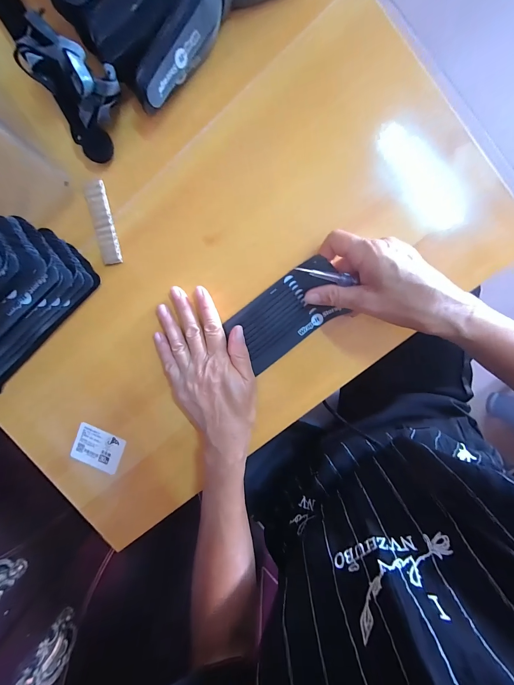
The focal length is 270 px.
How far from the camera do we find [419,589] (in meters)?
0.175

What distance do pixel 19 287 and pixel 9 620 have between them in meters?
0.413

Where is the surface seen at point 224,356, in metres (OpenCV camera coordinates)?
(-0.034, 0.015, 0.284)

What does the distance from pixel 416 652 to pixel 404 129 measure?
39.2 centimetres

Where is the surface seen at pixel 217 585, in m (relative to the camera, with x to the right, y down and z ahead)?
(-0.039, 0.243, 0.274)

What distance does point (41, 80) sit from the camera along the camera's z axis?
257 millimetres

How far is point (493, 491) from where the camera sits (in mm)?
200

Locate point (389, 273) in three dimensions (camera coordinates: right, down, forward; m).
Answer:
(0.107, -0.055, 0.221)

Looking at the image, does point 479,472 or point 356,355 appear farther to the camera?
point 356,355

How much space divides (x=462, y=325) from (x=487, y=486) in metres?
0.121

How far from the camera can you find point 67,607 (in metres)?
0.383

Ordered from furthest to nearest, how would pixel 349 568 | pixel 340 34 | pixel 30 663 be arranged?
pixel 30 663
pixel 340 34
pixel 349 568

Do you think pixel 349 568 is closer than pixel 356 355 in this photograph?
Yes

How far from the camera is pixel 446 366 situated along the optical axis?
38.7 cm

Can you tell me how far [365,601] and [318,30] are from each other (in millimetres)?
471

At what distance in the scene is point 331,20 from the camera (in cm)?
25.3

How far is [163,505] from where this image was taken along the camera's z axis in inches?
13.61

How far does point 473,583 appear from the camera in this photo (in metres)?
0.173

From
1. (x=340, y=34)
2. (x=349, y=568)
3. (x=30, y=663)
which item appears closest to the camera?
(x=349, y=568)

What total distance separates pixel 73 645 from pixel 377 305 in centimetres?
57.0

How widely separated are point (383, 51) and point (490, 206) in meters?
0.174

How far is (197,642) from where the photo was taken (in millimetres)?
269

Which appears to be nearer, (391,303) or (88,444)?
(391,303)
